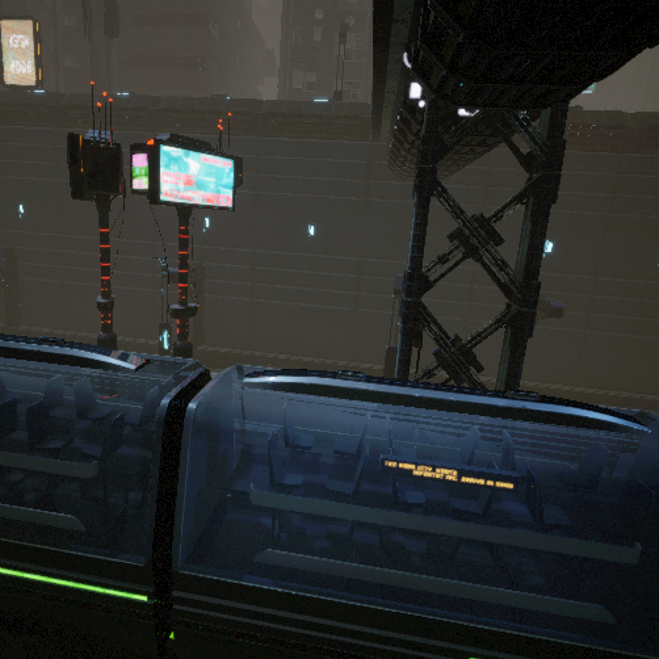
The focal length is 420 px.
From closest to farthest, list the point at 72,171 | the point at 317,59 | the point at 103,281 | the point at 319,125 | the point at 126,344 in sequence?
the point at 72,171
the point at 103,281
the point at 319,125
the point at 126,344
the point at 317,59

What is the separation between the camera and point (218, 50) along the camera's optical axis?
32.8m

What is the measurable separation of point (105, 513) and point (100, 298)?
6536mm

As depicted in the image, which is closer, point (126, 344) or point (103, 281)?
point (103, 281)

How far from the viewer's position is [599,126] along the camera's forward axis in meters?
20.7

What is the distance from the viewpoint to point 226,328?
24728 millimetres

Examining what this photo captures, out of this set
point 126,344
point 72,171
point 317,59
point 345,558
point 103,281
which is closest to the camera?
point 345,558

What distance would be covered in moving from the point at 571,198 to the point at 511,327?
1512cm

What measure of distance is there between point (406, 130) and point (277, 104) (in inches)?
514

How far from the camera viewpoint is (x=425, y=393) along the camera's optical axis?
6.89 meters

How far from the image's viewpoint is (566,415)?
671 cm

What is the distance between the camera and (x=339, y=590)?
7.24 m

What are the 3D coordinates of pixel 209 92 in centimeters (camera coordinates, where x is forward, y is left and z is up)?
(3200, 960, 1892)

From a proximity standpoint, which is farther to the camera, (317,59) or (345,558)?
(317,59)

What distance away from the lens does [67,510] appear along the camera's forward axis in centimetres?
885

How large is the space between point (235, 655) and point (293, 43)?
34.3 metres

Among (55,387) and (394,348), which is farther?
(394,348)

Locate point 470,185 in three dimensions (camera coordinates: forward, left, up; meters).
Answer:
(21.62, -7.22, 7.46)

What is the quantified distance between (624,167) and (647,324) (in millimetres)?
8025

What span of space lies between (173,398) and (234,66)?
39588 mm

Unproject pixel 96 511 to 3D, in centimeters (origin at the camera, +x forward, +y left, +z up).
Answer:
(890, 496, -383)

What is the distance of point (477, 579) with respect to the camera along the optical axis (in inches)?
276

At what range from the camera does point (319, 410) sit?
17791 millimetres
